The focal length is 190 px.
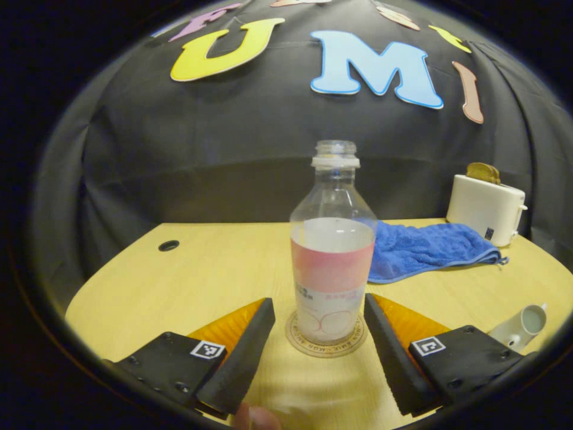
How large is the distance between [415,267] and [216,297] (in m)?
0.32

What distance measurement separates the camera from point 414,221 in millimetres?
465

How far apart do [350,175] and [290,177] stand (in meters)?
0.35

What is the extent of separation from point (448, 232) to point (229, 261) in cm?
44.1

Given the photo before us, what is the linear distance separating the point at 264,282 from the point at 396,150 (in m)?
0.45

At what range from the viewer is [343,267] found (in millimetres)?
109

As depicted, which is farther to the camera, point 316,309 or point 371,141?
point 371,141

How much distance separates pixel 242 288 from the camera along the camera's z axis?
25.7 cm

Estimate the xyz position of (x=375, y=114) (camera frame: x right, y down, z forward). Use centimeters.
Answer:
(21.0, -28.7, 37.5)

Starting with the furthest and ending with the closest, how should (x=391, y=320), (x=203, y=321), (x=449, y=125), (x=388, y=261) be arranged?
1. (x=449, y=125)
2. (x=388, y=261)
3. (x=203, y=321)
4. (x=391, y=320)

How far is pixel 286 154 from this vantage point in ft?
1.41

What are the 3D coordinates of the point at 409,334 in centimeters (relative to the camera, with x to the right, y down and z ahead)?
(6.5, 7.6, 6.9)

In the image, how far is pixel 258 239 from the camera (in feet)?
1.36

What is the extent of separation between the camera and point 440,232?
29.6 cm

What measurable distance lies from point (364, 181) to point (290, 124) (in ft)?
0.79

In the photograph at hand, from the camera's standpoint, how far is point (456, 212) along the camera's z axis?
38.0cm

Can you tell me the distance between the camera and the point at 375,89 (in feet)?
1.13

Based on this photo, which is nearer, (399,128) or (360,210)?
(360,210)

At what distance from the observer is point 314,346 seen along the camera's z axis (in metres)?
0.15

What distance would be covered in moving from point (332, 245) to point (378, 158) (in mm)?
412

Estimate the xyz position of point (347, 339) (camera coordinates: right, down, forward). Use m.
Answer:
(0.058, 0.146, 0.150)

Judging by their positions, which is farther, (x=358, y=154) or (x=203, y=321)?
(x=358, y=154)

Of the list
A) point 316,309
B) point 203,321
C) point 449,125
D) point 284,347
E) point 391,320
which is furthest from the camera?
point 449,125
